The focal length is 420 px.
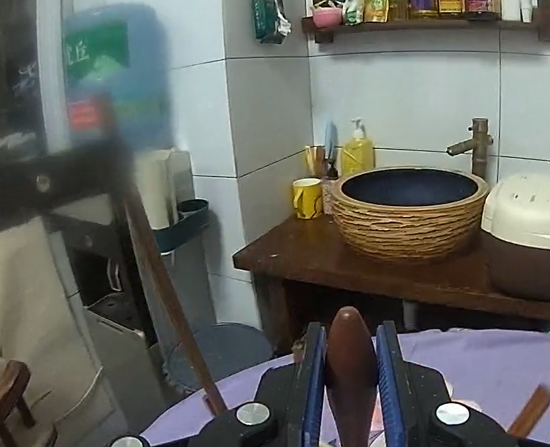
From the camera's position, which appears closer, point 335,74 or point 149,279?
point 149,279

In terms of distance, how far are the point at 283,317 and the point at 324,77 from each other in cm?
74.5

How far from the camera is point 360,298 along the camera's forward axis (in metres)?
1.261

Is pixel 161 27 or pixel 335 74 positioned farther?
pixel 335 74

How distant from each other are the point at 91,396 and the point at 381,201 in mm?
1129

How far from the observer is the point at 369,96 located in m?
1.197

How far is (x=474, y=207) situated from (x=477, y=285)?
0.558 feet

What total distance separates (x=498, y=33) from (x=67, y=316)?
4.959 feet

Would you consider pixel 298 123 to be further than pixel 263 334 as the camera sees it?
Yes

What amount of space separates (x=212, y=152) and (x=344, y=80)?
47.8 centimetres

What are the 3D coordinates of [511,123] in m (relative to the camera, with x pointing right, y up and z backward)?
(0.641, 0.283, -0.988)

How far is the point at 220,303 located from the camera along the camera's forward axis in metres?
1.257

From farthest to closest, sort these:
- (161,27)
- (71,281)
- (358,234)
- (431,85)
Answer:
(71,281) → (431,85) → (161,27) → (358,234)

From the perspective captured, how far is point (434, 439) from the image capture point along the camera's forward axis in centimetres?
6.7

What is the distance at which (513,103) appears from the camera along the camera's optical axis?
96.5 centimetres

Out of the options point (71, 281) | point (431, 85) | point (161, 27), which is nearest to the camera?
point (161, 27)

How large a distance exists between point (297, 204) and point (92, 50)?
72.5 cm

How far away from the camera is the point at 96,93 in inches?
35.75

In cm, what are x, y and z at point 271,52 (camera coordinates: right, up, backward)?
(-2.3, 47.4, -109.4)

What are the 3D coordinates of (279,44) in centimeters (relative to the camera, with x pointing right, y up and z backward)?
(-0.2, 51.2, -112.0)

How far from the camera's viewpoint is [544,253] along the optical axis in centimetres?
60.4

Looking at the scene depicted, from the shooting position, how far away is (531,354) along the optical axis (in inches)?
19.88

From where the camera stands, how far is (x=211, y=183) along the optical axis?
1.105m
